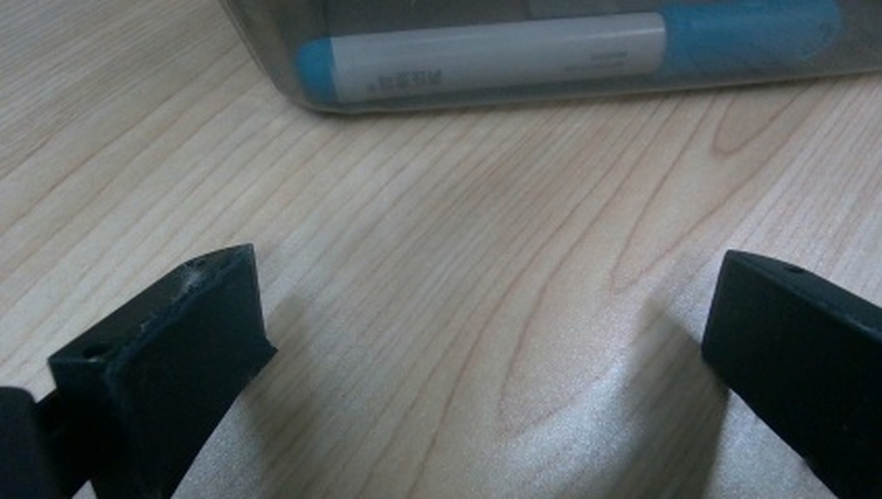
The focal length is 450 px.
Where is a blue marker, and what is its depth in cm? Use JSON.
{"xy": [745, 36], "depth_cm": 11.3}
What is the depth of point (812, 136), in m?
0.124
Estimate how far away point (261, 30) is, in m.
0.102
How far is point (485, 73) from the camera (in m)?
0.111
